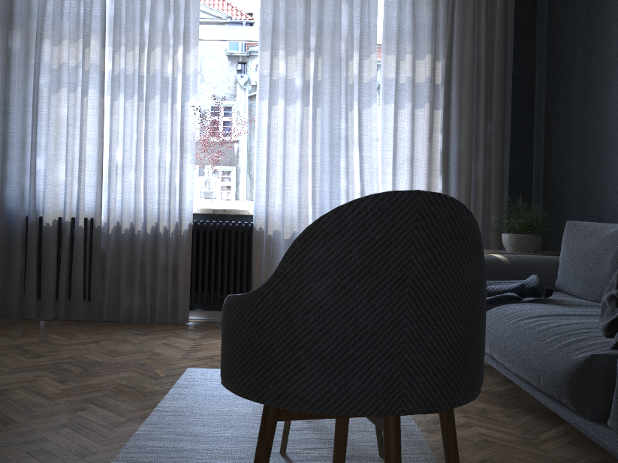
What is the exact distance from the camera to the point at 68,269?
15.7ft

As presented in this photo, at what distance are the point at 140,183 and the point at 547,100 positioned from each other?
9.67 ft

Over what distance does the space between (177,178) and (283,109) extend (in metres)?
0.91

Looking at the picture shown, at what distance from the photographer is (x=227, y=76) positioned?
5.15m

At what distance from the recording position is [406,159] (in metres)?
4.78

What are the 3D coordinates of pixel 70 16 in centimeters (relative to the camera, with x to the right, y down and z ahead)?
(-172, -155, 476)

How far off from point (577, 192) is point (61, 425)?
326 cm

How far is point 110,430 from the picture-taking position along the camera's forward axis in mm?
2330

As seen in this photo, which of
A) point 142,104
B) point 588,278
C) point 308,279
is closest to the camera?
point 308,279

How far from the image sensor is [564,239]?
3.42m

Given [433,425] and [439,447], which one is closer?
[439,447]

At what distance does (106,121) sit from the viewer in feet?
15.6

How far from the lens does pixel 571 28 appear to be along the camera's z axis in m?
4.32

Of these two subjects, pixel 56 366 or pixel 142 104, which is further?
pixel 142 104

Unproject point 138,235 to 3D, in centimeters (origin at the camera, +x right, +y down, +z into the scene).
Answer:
(-121, 3, 473)

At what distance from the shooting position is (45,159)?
4.78 meters

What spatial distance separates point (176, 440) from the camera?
7.33 feet

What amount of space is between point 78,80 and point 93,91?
0.46 feet

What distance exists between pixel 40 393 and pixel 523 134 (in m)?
3.75

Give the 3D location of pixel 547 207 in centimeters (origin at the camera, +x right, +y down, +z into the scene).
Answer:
(167, -17, 466)

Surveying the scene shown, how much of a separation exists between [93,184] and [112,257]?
539 mm

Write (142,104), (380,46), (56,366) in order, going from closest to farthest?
(56,366), (142,104), (380,46)

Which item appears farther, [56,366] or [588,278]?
[56,366]
